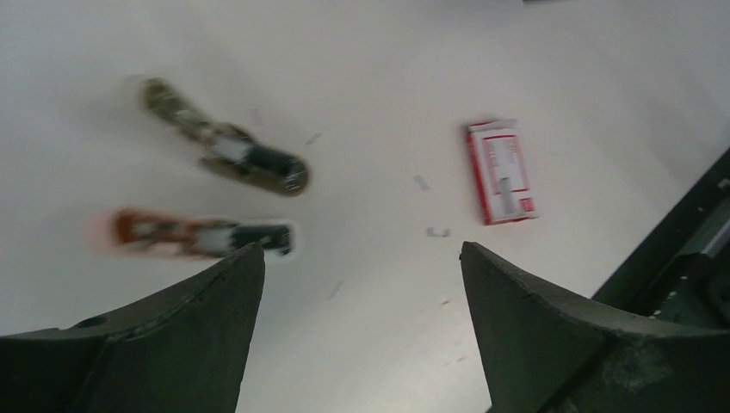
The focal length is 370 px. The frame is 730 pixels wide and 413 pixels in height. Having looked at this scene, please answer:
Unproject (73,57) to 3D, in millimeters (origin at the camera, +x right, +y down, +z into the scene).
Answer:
(-188, -98, 235)

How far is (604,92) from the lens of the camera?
315 mm

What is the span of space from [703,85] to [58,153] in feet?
1.694

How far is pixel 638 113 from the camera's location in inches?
12.47

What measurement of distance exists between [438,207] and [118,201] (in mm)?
203

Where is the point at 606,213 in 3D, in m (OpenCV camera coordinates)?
(0.186, 0.003, 0.287)

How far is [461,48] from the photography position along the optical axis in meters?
0.296

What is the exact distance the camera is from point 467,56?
0.968ft

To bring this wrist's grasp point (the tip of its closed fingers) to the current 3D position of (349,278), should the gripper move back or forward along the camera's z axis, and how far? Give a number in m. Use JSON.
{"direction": "forward", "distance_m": 0.088}

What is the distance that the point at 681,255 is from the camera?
297 mm

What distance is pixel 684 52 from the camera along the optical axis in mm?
345

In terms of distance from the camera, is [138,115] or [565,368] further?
[138,115]

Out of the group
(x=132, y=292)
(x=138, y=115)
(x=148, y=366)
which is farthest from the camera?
(x=138, y=115)

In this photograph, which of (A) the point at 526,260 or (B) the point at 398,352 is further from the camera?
(A) the point at 526,260

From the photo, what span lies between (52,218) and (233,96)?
0.128 metres

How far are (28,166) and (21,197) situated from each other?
0.019m

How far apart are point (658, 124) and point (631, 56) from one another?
67 millimetres

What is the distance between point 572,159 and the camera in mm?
292

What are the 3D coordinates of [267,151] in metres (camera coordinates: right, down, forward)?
(-0.062, -0.036, 0.228)

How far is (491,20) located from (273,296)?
0.278m

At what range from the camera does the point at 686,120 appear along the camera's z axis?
0.326 m

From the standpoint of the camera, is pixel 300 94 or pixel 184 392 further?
pixel 300 94

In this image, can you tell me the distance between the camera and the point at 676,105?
12.90 inches

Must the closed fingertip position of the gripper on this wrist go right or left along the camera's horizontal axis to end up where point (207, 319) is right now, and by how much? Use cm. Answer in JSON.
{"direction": "left", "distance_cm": 3.9}

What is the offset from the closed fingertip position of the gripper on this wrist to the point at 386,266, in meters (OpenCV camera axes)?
(0.015, 0.020, 0.094)

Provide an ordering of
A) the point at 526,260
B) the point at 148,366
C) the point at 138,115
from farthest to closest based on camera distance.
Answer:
the point at 526,260
the point at 138,115
the point at 148,366

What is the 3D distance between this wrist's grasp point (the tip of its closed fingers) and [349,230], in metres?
0.096
